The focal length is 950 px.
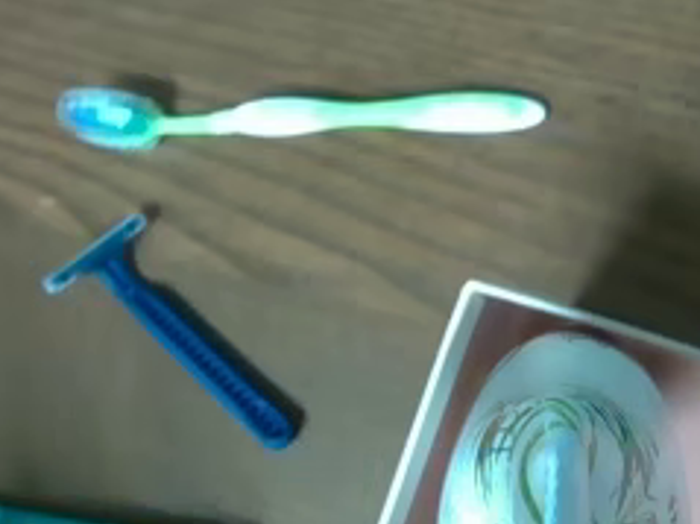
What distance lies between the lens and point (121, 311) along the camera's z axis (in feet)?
1.296

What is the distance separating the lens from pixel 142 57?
16.14 inches

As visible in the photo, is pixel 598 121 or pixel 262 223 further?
pixel 262 223

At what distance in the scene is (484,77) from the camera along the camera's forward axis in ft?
1.108

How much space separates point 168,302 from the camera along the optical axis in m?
0.385

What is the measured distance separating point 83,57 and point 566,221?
8.70 inches

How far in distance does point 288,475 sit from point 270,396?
30 millimetres

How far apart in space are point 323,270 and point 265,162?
0.050m

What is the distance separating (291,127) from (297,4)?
0.050 meters

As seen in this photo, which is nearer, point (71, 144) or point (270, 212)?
point (270, 212)

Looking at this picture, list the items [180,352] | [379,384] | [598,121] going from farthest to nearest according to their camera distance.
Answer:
1. [180,352]
2. [379,384]
3. [598,121]

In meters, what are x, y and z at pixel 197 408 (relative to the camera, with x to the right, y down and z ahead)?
(-0.055, 0.055, 0.371)

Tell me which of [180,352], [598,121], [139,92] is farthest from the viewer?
[139,92]

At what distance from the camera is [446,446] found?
23.2 centimetres

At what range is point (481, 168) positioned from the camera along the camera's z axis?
13.10 inches

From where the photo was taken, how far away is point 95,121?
390mm

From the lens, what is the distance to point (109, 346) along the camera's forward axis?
1.295 ft

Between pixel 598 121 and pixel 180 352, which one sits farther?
pixel 180 352

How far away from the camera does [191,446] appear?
1.215 feet

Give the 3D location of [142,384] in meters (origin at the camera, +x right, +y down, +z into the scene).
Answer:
(-0.077, 0.048, 0.385)

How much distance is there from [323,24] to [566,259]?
0.437ft

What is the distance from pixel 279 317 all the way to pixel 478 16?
0.131 m

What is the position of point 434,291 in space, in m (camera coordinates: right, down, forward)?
(0.031, 0.010, 0.334)
